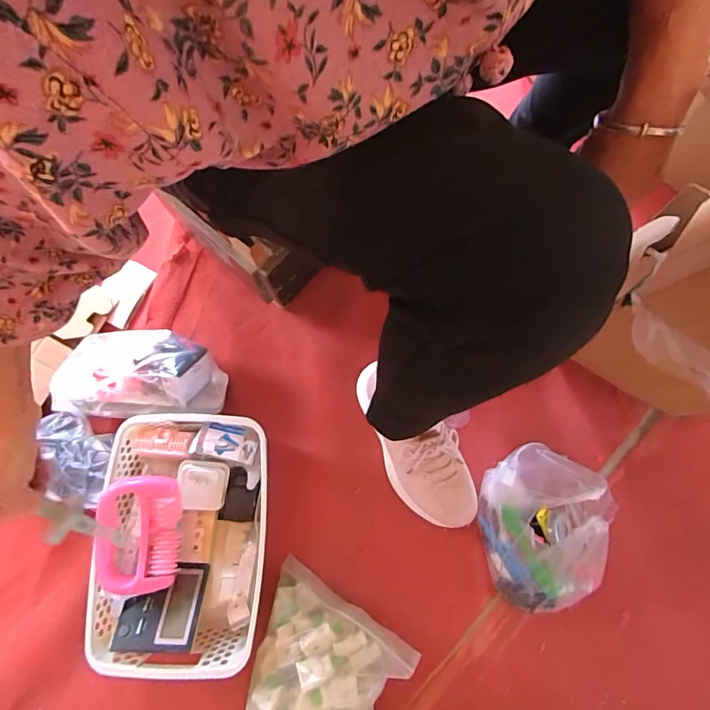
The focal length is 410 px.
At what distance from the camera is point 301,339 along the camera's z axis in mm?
652

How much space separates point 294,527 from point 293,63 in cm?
56.6

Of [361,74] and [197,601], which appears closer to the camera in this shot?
[361,74]

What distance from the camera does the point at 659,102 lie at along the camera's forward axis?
0.941 ft

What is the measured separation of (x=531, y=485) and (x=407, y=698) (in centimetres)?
33.6

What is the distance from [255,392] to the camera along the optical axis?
2.062 ft

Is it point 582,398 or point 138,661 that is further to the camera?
point 582,398

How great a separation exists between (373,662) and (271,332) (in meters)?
0.459

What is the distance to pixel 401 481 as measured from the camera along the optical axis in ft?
1.856

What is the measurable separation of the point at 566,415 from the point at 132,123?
2.129 feet

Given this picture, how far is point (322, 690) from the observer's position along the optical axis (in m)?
0.469

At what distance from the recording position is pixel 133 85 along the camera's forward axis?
13.2 centimetres

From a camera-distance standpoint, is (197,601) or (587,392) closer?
(197,601)

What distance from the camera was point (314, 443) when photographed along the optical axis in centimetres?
61.3

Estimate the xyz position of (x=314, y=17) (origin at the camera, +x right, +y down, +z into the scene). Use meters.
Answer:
(-0.015, -0.128, 0.156)

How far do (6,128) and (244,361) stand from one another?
20.56 inches

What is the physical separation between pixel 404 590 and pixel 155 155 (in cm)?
62.3

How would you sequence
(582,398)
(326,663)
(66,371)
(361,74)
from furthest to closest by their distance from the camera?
1. (582,398)
2. (66,371)
3. (326,663)
4. (361,74)

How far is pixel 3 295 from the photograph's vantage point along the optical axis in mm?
292

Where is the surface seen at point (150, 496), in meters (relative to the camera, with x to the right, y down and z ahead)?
(-0.237, 0.164, 0.478)

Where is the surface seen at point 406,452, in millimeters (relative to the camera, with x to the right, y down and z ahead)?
(66, 126, 529)

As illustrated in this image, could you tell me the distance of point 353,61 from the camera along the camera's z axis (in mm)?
176

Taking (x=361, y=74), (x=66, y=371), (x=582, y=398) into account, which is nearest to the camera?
(x=361, y=74)
